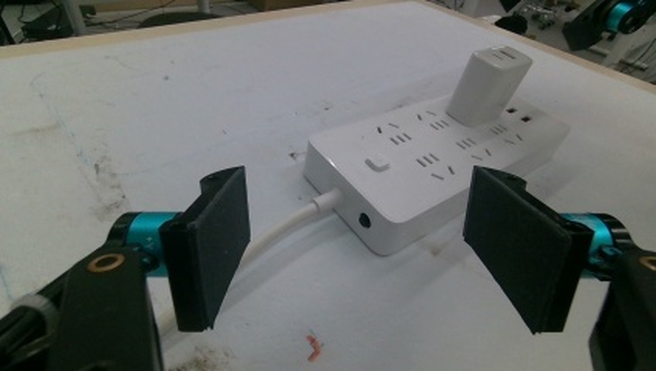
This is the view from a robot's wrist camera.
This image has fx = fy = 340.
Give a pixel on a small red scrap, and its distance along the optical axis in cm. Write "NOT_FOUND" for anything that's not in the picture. (314, 347), 14.7 centimetres
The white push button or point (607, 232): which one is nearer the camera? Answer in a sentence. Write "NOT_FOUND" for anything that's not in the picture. I'd say point (607, 232).
